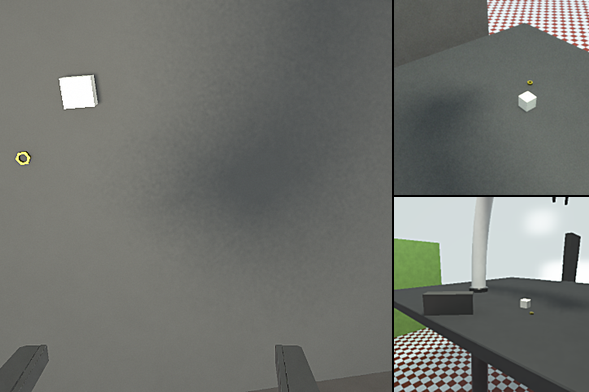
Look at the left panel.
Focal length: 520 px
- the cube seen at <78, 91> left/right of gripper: left
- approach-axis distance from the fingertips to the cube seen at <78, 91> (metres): 0.262
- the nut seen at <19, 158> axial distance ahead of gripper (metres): 0.271
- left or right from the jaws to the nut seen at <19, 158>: left
